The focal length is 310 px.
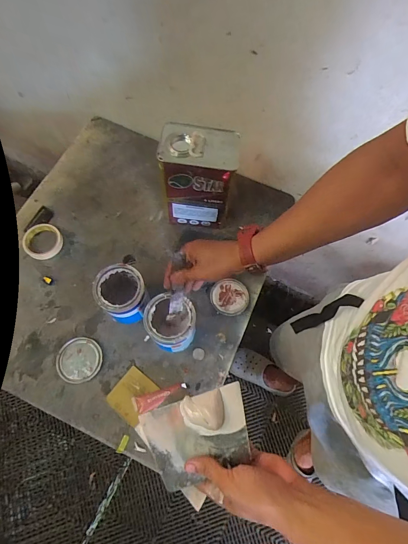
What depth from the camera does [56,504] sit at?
1.13m

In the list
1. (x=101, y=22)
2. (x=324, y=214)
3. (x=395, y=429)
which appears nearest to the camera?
(x=395, y=429)

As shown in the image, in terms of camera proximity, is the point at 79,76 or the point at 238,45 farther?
the point at 79,76

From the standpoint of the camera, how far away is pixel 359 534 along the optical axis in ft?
0.97

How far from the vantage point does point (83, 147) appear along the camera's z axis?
91.2 centimetres

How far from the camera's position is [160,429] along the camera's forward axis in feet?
1.40

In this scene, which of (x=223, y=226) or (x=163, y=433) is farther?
(x=223, y=226)

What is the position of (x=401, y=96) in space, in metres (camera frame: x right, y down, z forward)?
(0.368, -0.326, 0.584)

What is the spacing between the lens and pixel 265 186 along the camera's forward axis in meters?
0.93

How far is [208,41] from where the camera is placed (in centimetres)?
63.5

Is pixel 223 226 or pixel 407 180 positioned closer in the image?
pixel 407 180

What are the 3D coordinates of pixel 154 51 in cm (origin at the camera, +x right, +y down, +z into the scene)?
(-11.0, -49.2, 70.0)

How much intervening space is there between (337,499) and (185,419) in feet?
0.63

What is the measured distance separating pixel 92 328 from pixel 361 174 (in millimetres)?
639

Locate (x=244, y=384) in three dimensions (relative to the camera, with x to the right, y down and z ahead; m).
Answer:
(0.168, 0.467, 1.296)

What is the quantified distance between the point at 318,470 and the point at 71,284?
2.446 feet

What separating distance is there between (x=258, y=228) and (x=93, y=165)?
0.62m

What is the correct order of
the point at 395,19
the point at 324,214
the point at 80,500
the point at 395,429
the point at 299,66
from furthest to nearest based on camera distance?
the point at 80,500 → the point at 299,66 → the point at 395,19 → the point at 324,214 → the point at 395,429

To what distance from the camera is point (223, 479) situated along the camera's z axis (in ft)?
1.19

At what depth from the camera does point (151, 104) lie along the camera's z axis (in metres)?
0.84

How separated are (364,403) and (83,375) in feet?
1.89

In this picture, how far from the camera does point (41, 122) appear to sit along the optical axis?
3.974 ft

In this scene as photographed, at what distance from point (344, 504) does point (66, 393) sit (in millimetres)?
584
